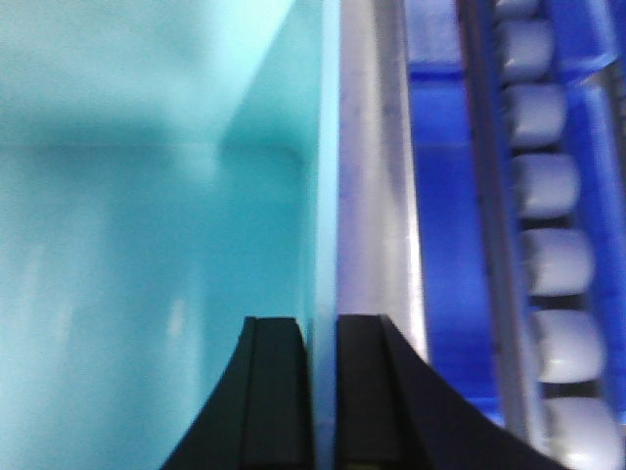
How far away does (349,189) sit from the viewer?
20.6 centimetres

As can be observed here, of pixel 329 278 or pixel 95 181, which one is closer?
pixel 329 278

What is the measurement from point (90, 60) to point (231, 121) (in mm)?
61

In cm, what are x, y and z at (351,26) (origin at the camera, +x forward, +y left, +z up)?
(20.8, -1.7, 8.3)

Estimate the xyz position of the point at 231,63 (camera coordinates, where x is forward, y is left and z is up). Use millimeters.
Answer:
(192, 32, 62)

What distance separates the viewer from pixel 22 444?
20.4 centimetres

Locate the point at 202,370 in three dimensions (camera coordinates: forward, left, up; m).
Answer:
(0.213, 0.048, -0.065)

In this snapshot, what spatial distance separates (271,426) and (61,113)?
19.4 centimetres

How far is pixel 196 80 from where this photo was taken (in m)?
0.203

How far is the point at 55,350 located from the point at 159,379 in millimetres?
47

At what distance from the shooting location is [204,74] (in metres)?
0.199

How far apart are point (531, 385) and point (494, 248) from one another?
0.060 m

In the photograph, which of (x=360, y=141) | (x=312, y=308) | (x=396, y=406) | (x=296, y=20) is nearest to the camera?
(x=396, y=406)

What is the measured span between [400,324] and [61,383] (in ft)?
0.477

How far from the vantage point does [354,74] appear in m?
0.208

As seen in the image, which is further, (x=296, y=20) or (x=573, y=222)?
(x=573, y=222)

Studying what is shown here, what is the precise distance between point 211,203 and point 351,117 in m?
0.075

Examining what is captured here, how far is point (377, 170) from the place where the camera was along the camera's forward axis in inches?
7.56

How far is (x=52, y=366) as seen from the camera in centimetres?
21.0

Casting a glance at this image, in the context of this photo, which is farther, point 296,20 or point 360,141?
point 360,141

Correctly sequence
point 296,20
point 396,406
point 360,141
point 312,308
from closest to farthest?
1. point 396,406
2. point 312,308
3. point 296,20
4. point 360,141

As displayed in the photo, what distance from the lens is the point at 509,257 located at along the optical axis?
214 millimetres

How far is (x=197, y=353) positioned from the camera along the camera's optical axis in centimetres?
21.4
